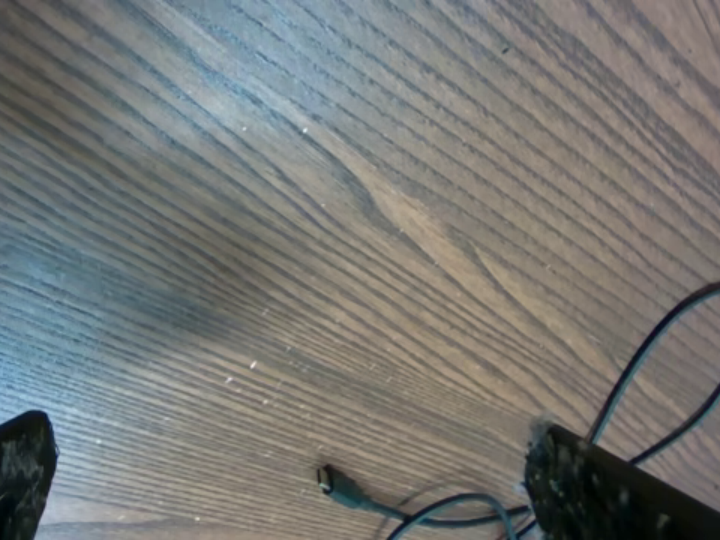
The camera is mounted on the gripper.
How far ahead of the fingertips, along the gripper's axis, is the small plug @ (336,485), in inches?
About 3.6in

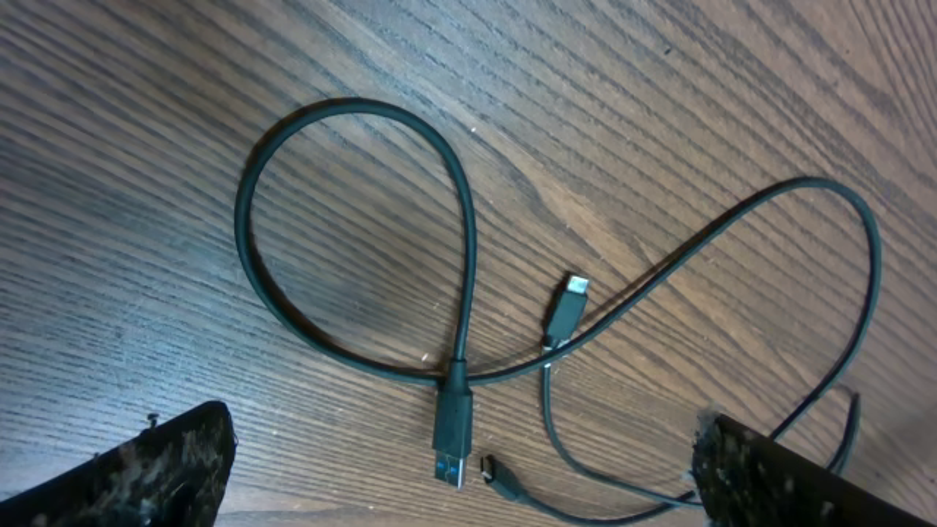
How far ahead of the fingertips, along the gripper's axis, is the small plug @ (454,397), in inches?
About 3.1in

